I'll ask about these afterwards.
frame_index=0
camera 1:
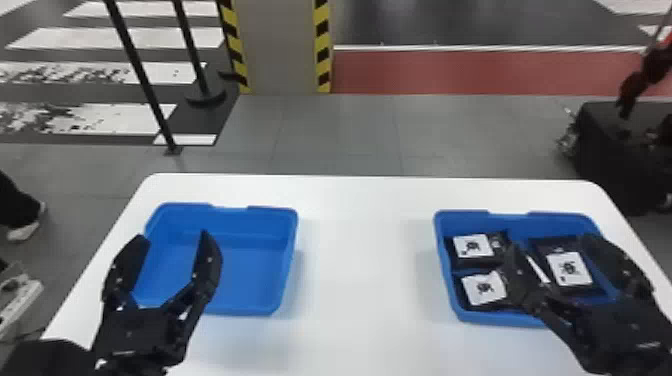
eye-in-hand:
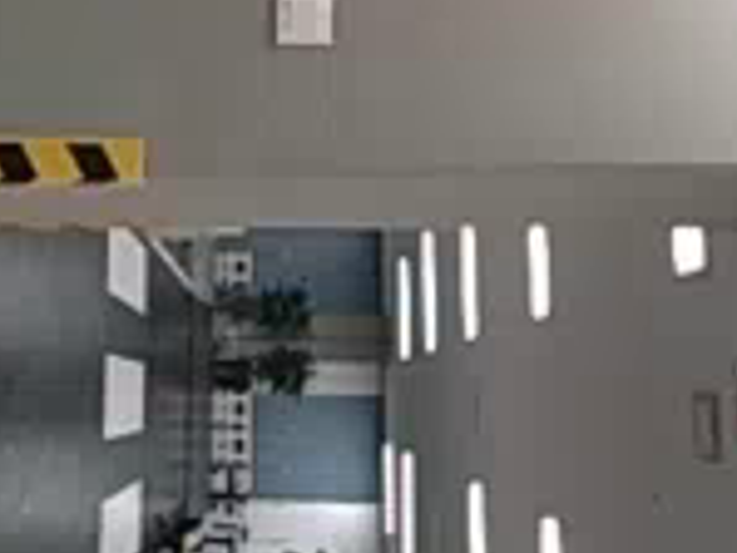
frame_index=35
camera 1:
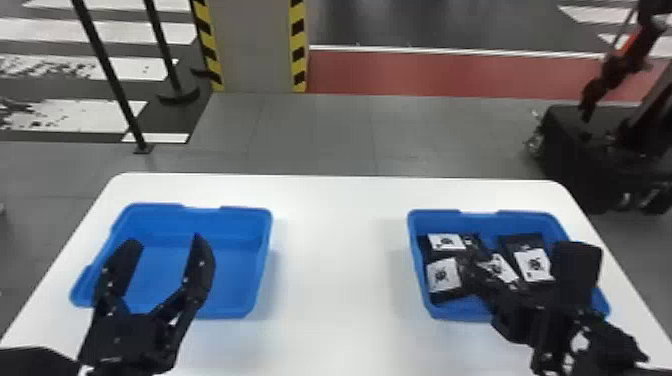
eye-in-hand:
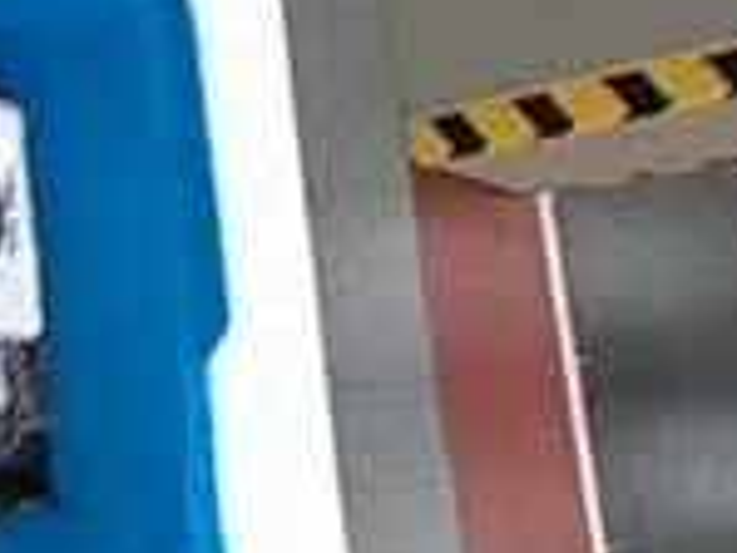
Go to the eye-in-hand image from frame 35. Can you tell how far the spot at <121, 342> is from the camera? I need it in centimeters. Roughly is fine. 31 centimetres
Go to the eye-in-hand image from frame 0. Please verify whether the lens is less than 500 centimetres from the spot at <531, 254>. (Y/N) N
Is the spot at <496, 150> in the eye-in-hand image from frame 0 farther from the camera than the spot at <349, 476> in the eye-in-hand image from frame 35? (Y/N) Y
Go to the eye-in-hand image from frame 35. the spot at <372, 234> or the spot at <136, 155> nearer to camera the spot at <136, 155>
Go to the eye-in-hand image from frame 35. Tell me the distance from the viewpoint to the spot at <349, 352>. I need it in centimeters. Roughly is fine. 209 centimetres
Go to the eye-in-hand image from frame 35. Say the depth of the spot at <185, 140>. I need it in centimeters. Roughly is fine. 31 centimetres
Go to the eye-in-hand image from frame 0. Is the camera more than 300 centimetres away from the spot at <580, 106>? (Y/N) N
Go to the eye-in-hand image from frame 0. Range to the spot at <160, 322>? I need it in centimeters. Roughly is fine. 951 centimetres
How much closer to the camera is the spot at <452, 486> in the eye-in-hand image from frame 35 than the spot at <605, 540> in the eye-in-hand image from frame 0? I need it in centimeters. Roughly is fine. 318 centimetres
